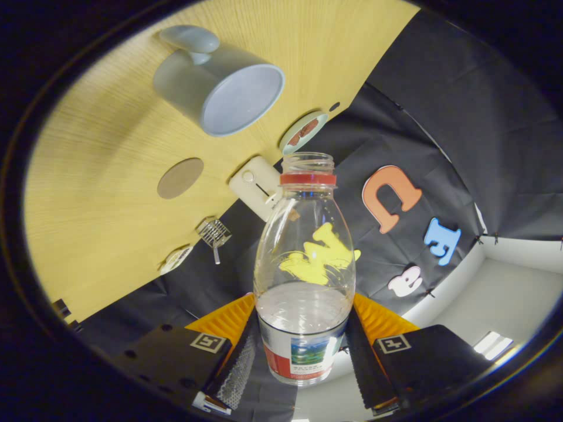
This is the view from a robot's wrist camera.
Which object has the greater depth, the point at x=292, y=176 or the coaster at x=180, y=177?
the coaster at x=180, y=177
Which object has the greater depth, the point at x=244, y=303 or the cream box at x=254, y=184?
the cream box at x=254, y=184
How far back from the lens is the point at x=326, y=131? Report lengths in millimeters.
773 mm
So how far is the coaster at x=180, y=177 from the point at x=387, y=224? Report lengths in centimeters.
90.4 cm
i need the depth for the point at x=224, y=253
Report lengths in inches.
34.8 in
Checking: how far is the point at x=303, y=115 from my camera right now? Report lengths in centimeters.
48.7 cm
